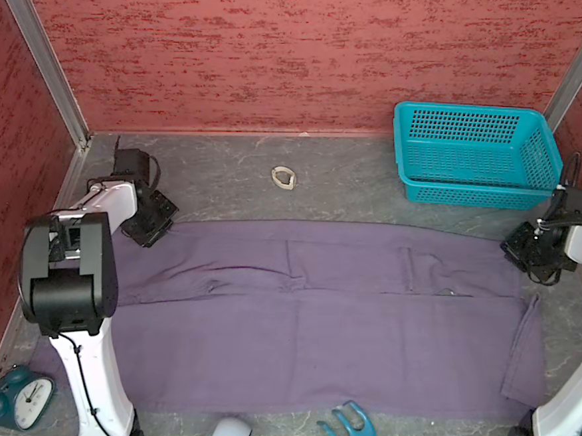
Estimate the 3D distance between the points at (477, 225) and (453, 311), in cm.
22.7
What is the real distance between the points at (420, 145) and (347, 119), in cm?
19.6
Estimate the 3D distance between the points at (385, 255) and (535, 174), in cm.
41.6
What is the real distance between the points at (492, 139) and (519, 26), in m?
0.287
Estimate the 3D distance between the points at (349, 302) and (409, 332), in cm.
12.4
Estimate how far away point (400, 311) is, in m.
0.937
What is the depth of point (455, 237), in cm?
104.7
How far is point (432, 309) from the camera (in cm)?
94.0
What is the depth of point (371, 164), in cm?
118.9
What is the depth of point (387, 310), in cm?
93.8
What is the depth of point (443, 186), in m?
1.041
